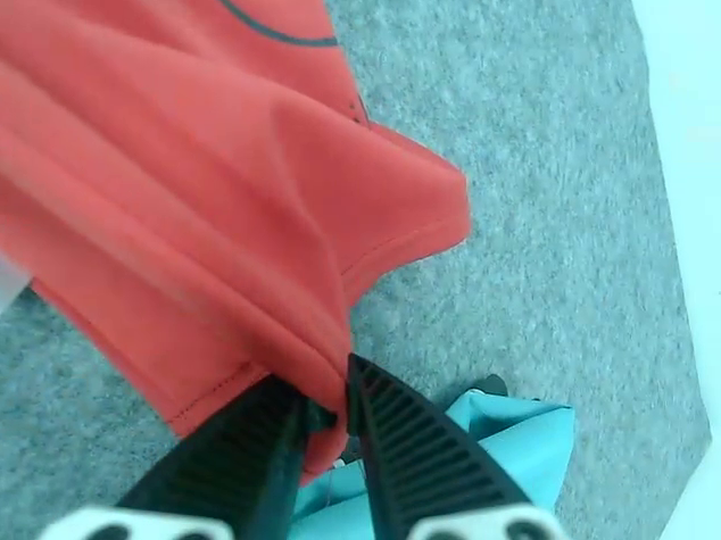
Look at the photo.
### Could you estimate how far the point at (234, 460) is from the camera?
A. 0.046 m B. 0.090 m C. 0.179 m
B

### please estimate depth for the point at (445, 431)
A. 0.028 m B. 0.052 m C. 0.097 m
C

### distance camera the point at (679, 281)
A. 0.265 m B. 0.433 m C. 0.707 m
B

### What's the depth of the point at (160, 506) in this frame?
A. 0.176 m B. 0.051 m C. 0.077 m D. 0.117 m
C

